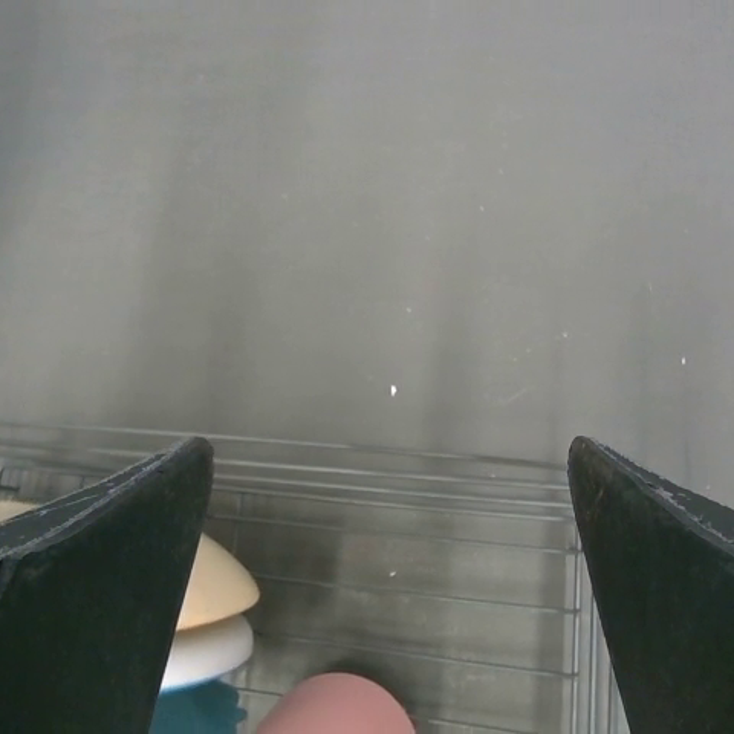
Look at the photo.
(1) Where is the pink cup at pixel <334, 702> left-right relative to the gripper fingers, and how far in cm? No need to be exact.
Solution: 3cm to the left
